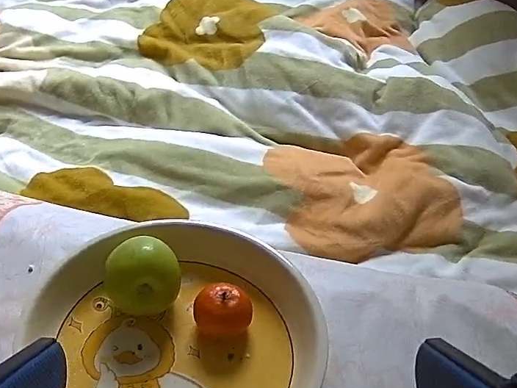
Would the small red tomato go between two walls 6 centimeters apart? Yes or no?
Yes.
